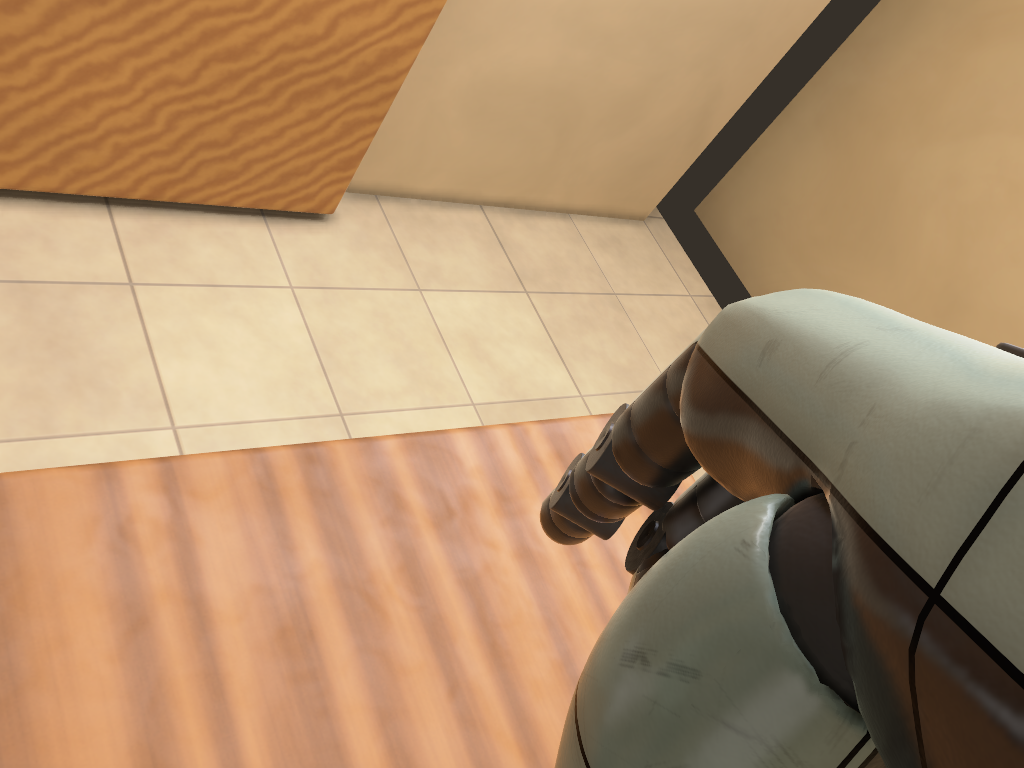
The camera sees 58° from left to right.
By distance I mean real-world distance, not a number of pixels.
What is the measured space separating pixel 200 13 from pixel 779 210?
1746mm

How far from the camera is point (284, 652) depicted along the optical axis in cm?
50.1

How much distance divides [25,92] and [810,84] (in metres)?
1.975

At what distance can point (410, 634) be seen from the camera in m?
0.547

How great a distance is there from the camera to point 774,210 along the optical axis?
2650mm

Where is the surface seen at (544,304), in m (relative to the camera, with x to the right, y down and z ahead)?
(0.077, -0.188, 2.171)

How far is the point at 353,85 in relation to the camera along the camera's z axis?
1.663 m

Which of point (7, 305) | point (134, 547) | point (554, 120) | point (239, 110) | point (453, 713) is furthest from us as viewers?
point (554, 120)

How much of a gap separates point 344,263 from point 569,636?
141.0 cm

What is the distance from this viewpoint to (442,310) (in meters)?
1.969

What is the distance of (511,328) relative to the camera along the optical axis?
6.735 feet

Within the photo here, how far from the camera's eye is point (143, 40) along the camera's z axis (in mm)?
1417

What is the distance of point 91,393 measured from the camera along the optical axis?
4.672 feet

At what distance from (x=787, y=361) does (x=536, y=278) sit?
2125mm

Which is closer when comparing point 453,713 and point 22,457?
point 453,713

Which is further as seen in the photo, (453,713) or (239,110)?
(239,110)

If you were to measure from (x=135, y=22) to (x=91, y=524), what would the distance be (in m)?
1.144

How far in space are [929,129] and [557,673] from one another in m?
2.150

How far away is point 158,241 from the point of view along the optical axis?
1677 millimetres

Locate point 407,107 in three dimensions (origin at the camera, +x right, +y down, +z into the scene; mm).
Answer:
(-216, -573, 1904)

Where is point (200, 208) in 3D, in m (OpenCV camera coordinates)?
(-0.604, -0.340, 1.782)

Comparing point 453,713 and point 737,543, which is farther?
point 453,713

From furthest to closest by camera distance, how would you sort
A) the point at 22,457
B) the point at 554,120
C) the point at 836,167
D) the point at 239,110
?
the point at 836,167, the point at 554,120, the point at 239,110, the point at 22,457
